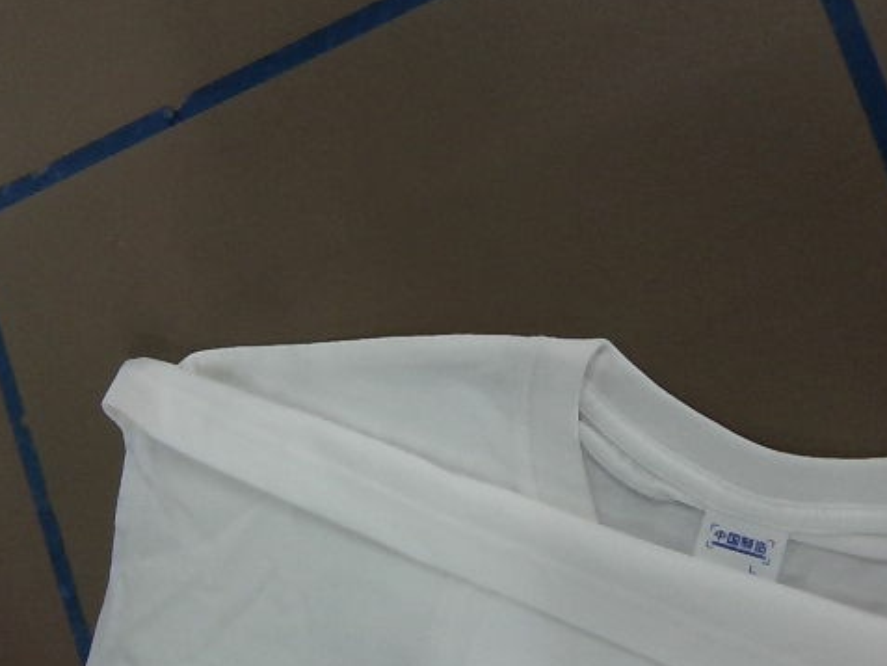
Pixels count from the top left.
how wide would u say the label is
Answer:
About 0.7 inches
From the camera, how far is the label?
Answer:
About 12.4 inches
